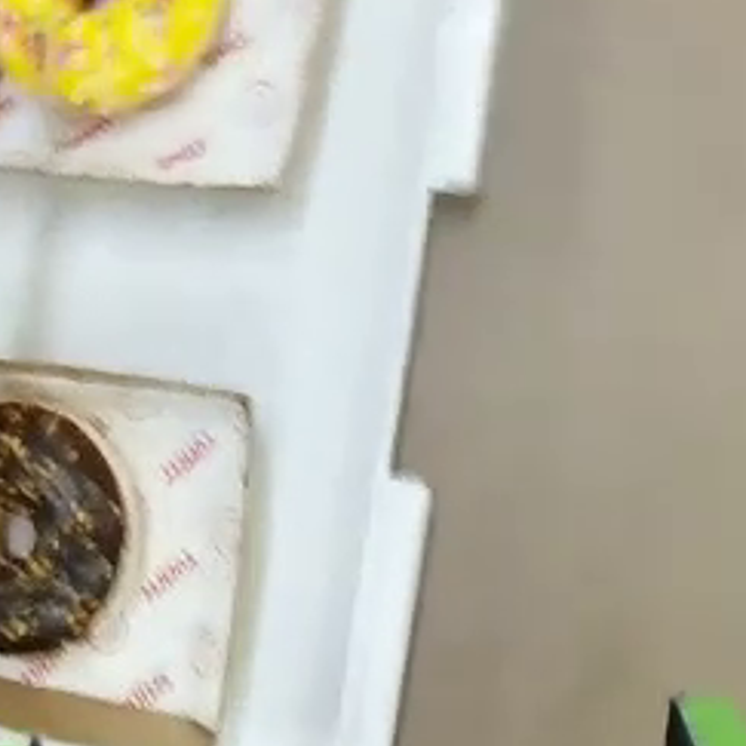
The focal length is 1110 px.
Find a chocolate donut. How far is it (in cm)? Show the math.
Position in the image: (10, 511)
Edges: (12, 403), (12, 652)
Span in the image = 652 - 403 = 249 px
Actual span ≈ 8.8 cm
Depth = focal length · actual span / span in the image = 1110 · 8.8 / 249 = 39.2 cm
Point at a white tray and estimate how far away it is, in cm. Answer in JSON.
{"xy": [277, 296], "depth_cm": 39.2}
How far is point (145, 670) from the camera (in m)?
0.395
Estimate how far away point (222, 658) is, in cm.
38.1
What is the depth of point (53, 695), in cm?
39.8
